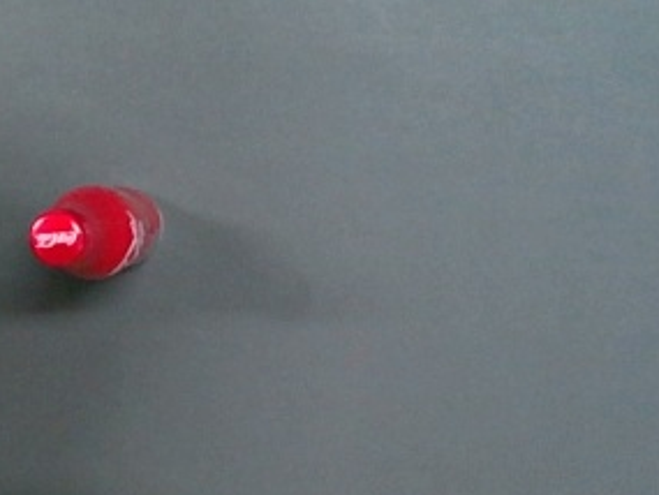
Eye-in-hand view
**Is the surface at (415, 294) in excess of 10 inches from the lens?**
yes

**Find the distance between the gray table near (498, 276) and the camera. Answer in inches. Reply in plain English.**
That's 25.0 inches.

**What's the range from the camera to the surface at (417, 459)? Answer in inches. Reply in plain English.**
Somewhere near 25.2 inches.

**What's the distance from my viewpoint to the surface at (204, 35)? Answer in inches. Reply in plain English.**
I'd say 24.1 inches.

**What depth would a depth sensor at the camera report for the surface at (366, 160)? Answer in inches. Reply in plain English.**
Estimated at 24.6 inches.

